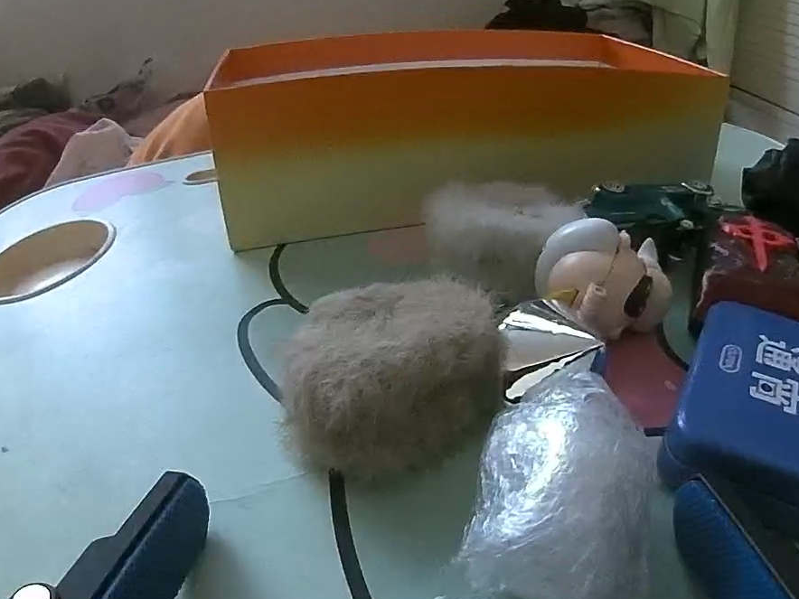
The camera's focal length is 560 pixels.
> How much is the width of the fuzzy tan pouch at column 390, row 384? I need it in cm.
About 5.1 cm.
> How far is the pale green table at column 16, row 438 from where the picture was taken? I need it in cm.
About 12.8 cm.
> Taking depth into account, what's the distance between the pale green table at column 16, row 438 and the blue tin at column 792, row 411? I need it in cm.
About 20.8 cm.
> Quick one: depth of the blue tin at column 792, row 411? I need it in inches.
About 4.2 in.
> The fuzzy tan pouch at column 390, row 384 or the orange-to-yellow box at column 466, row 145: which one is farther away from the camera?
The orange-to-yellow box.
